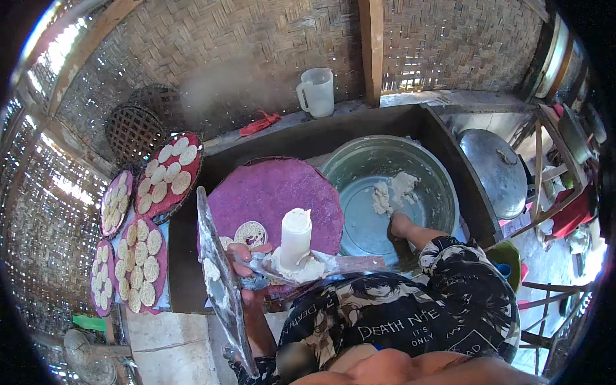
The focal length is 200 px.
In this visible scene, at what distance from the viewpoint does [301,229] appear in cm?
20.3

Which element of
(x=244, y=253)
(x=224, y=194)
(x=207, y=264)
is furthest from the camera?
(x=224, y=194)

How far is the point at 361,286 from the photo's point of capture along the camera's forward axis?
31.3 centimetres

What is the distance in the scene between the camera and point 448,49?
0.546m

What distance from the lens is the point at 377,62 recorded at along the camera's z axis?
0.536 m

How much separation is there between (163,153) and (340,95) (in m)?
0.757

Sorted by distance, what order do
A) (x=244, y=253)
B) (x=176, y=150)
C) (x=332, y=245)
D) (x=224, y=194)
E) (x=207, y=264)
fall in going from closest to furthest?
(x=207, y=264) → (x=244, y=253) → (x=332, y=245) → (x=224, y=194) → (x=176, y=150)

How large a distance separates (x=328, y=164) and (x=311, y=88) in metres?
0.279

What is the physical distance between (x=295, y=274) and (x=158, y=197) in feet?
1.897

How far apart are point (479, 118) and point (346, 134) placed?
2.678ft

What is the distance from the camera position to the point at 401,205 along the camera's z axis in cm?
64.7

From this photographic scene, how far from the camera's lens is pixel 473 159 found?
22.94 inches

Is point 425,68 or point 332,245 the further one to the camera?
point 425,68

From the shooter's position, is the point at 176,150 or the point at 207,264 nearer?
the point at 207,264

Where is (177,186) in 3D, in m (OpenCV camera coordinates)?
(-0.409, -0.019, 0.541)

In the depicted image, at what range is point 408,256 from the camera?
21.09 inches

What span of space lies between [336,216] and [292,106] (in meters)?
0.545

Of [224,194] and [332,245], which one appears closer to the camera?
[332,245]

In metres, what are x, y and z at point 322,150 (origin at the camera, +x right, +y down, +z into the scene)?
(0.056, -0.170, 0.796)

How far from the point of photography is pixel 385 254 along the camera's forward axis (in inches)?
23.12

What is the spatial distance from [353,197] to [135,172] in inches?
36.73

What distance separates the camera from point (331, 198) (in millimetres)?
471

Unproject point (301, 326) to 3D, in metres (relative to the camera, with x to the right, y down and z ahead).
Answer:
(-0.010, 0.226, 0.286)
